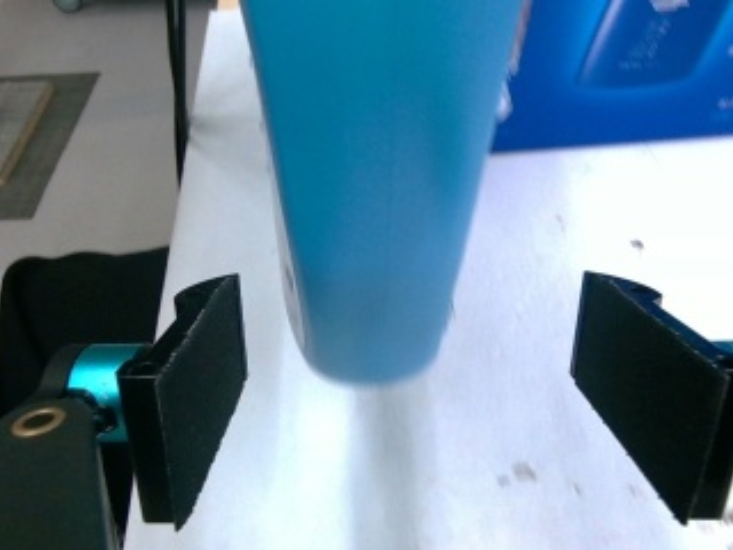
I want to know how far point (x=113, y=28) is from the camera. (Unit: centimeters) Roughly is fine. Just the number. 167
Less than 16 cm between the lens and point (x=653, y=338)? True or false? True.
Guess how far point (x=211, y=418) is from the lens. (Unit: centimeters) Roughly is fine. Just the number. 8
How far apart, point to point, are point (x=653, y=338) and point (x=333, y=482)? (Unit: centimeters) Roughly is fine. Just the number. 16
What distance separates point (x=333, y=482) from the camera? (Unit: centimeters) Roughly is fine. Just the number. 20
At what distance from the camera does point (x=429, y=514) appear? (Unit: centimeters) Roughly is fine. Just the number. 19
